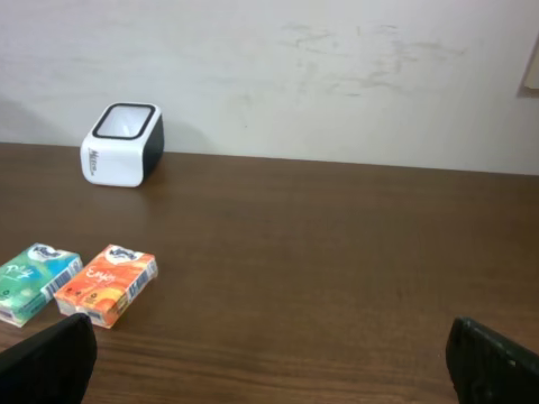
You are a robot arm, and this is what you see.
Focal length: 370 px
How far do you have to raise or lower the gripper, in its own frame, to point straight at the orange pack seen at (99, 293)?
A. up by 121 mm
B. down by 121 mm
B. down by 121 mm
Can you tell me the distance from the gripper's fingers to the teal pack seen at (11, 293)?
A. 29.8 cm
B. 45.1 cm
A. 29.8 cm
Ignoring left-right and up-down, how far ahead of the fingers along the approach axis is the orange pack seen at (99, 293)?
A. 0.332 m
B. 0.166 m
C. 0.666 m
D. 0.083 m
B. 0.166 m
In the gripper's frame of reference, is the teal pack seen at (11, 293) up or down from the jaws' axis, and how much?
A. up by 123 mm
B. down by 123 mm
B. down by 123 mm
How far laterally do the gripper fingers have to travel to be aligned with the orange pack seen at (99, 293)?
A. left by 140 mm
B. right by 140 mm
A. left by 140 mm
